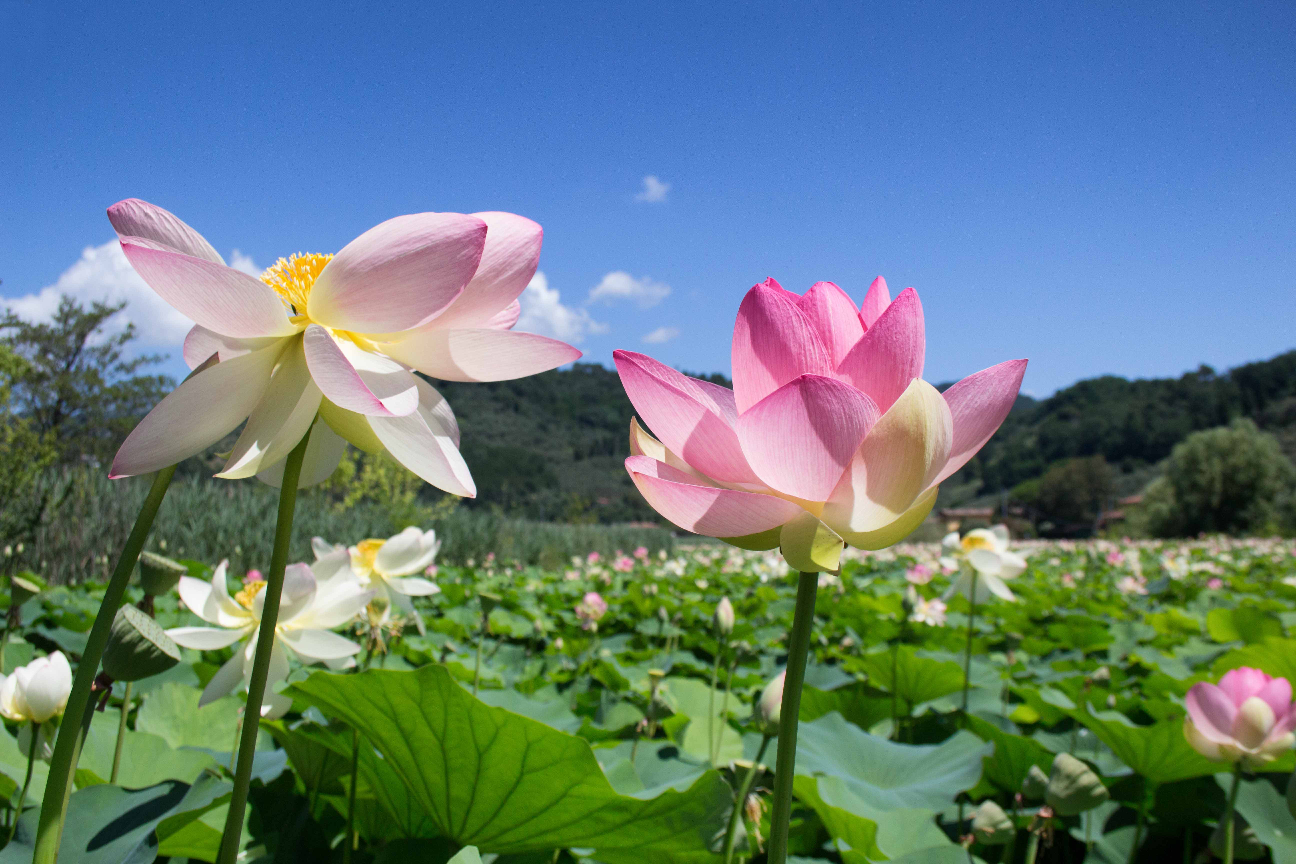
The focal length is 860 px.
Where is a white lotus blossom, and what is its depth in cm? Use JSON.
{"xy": [292, 626], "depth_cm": 80.7}
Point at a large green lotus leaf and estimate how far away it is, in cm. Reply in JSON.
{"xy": [891, 763], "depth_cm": 138.4}
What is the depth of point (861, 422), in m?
0.473
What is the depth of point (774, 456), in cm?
48.1
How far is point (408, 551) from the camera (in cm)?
105.8
